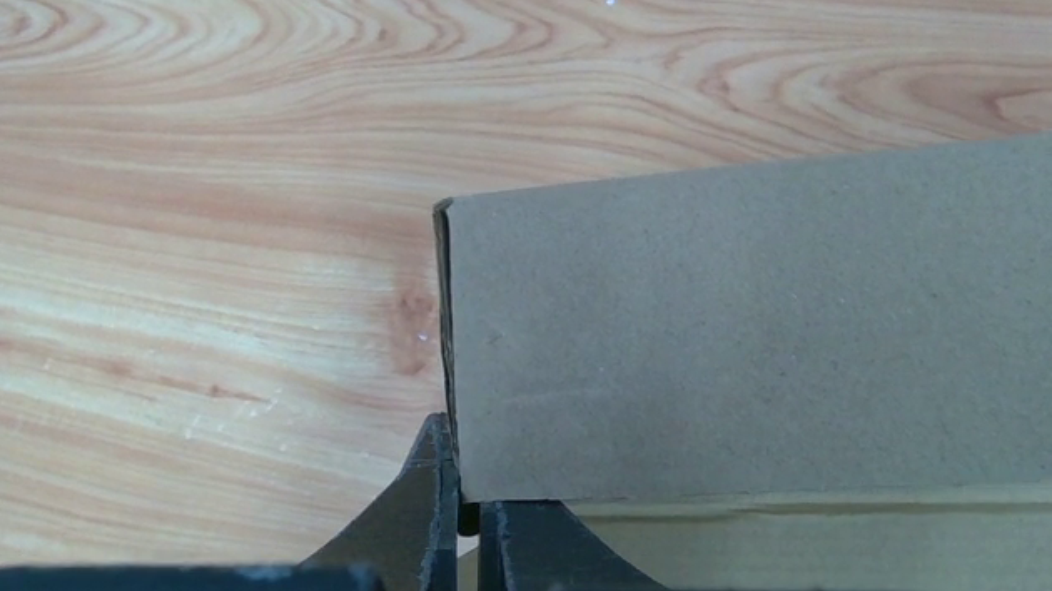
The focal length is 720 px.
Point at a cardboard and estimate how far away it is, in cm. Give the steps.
Position in the image: (860, 323)
Endpoints: (803, 161), (813, 490)
Apparent span = √((813 − 803)² + (490 − 161)²) = 329 px
True span ≈ 4.7 cm
Depth = focal length × true span ÷ apparent span = 720 × 4.7 ÷ 329 = 10.3 cm
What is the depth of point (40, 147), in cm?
26.2
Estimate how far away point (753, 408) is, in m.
0.096
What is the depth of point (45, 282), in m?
0.251
